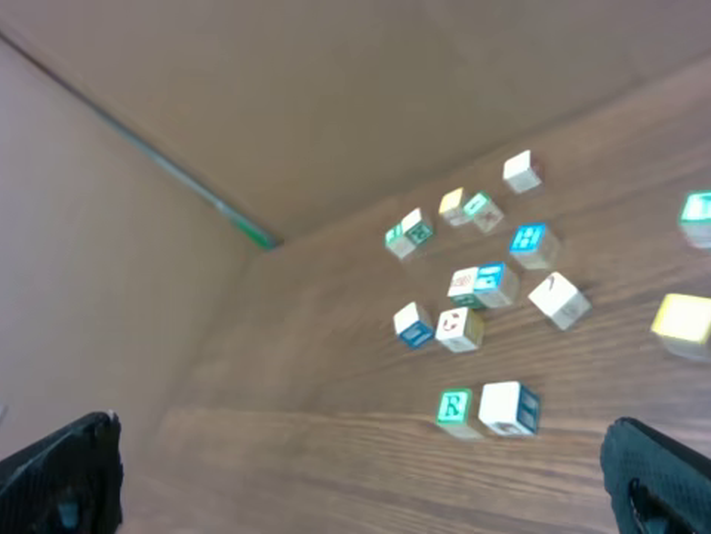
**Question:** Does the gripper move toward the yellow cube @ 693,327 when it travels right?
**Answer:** Yes

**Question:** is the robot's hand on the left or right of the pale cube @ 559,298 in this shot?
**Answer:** Left

